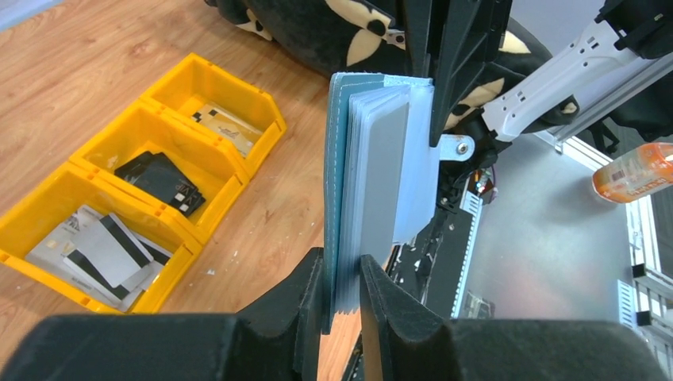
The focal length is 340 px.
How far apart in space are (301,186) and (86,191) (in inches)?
11.04

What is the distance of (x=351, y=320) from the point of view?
1.596 feet

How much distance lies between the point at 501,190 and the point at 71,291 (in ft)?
2.288

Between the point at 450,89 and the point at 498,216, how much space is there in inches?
20.97

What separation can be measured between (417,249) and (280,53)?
1.442ft

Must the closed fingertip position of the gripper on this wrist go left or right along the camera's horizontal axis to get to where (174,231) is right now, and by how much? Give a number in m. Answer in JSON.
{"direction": "left", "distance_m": 0.195}

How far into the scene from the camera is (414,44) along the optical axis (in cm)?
18.6

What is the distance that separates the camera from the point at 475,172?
676mm

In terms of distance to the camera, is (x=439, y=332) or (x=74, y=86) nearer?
(x=439, y=332)

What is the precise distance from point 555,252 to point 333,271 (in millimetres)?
695

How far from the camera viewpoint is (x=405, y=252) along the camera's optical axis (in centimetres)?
55.7

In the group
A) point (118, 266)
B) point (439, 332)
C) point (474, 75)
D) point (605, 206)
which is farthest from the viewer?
point (605, 206)

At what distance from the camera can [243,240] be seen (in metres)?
0.487

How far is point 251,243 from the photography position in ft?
1.605

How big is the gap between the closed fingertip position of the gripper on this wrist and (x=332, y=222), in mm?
30

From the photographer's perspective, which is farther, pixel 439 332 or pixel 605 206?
pixel 605 206

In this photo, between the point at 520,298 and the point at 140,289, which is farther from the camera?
the point at 520,298

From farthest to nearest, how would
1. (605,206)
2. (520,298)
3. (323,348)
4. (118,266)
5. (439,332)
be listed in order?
(605,206) > (520,298) > (323,348) > (118,266) > (439,332)

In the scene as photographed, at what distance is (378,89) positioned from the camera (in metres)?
0.136

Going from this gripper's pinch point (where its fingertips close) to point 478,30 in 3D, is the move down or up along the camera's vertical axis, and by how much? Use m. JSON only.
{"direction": "up", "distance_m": 0.117}

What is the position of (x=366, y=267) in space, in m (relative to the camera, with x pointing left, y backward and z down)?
(-0.007, -0.107, 0.023)

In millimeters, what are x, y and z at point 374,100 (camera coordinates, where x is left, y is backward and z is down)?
(-11, -121, -33)

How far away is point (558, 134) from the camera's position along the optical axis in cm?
81.8

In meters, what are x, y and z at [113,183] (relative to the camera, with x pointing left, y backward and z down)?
(0.262, -0.389, -0.012)

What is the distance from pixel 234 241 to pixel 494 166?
0.535 m

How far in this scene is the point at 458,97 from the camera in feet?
0.656

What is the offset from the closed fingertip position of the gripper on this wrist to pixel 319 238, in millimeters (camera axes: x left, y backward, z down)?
(35, -377, 49)
